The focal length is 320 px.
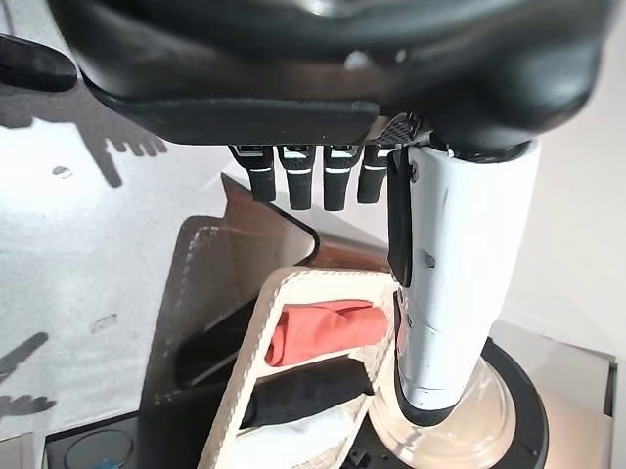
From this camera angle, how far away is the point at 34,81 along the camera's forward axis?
42.5 cm

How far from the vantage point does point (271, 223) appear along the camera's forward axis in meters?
0.742

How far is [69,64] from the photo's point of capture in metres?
0.457

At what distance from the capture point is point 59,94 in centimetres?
45.1
